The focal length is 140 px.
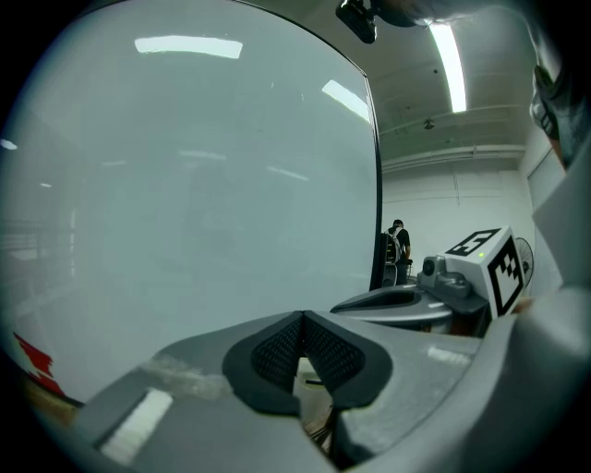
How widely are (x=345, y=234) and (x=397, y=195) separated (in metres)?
3.59

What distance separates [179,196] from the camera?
0.355ft

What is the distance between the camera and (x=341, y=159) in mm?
227

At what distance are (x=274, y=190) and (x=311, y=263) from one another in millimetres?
112

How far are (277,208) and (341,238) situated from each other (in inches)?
4.81

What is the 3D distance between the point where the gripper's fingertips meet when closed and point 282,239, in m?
0.08

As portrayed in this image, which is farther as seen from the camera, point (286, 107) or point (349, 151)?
point (349, 151)

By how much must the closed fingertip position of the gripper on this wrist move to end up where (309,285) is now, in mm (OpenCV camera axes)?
(10, 18, 86)

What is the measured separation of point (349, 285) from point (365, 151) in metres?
0.28

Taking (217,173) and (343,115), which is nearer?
(217,173)

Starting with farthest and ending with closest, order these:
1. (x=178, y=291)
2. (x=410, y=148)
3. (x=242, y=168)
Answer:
(x=410, y=148)
(x=242, y=168)
(x=178, y=291)

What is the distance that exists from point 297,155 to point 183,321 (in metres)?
0.25

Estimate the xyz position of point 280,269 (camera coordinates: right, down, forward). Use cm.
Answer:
(-2.2, 4.0, 17.0)

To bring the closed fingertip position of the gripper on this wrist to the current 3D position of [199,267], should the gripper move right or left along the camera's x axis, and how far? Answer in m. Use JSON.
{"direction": "left", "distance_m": 0.105}

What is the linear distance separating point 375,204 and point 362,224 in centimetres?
6.0

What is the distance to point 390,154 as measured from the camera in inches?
109.20

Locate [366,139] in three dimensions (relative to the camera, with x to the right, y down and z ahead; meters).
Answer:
(0.156, -0.224, 0.260)

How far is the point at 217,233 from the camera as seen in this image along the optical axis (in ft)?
0.43

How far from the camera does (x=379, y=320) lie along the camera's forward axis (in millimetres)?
80

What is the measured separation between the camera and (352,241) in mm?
244

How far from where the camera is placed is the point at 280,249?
170 mm

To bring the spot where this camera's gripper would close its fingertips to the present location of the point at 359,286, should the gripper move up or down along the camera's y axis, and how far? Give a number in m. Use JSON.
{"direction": "down", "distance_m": 0.048}

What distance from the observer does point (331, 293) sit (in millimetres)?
220

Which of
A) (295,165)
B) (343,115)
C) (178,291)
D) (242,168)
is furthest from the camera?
(343,115)

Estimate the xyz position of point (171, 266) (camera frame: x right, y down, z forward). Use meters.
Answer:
(-0.120, 0.028, 0.105)

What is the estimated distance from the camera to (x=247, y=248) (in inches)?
5.80

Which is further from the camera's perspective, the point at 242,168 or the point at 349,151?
the point at 349,151
